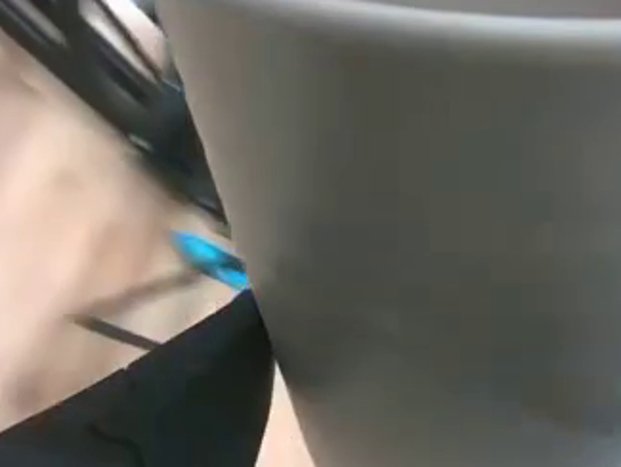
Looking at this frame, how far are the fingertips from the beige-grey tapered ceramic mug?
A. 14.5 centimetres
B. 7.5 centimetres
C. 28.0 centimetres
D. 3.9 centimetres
B
